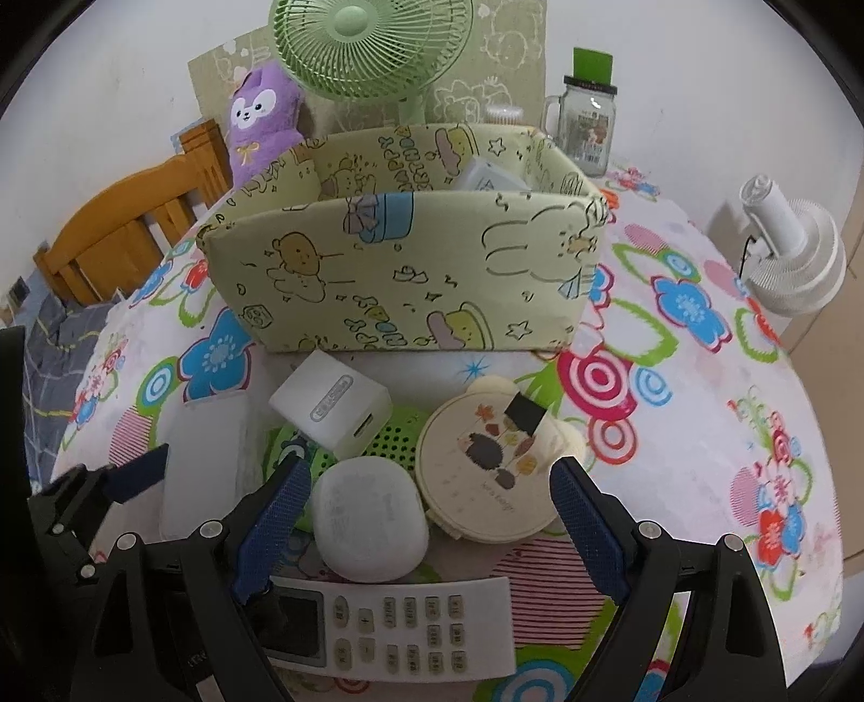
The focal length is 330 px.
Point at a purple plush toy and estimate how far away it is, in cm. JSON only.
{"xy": [259, 125], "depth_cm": 33.5}
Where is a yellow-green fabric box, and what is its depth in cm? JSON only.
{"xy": [399, 269], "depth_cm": 14.0}
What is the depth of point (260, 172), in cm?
17.2
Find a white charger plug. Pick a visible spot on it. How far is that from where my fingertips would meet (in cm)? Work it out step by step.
Where the fingertips would meet: at (432, 461), depth ≈ 12.9 cm
White charger plug: at (332, 413), depth ≈ 13.9 cm
Forward = object depth - fingertip depth = 13.9 - 12.9 = 1.0 cm
Right of the fingertips ≈ -4.3 cm
Down from the fingertips ≈ -1.8 cm
Distance = √(forward² + right² + down²) = √(1.0² + (-4.3)² + (-1.8)²) = 4.8 cm
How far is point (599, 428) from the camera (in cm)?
15.8
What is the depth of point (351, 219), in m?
0.12
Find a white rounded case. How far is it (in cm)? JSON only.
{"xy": [370, 527], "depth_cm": 11.6}
